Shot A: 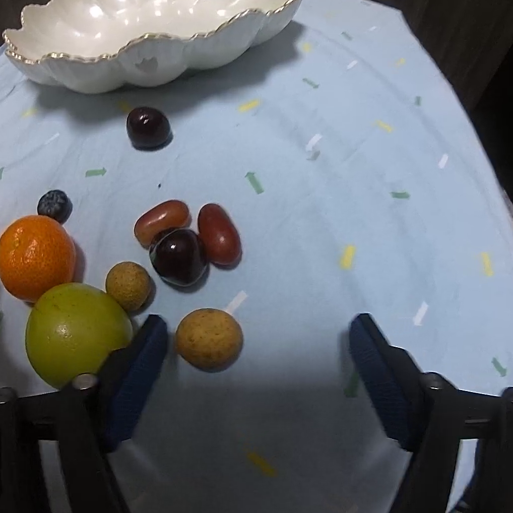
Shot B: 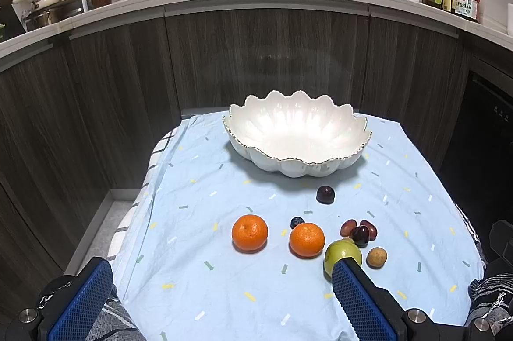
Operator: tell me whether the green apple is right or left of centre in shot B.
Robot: right
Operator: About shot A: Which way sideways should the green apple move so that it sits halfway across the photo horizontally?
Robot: right
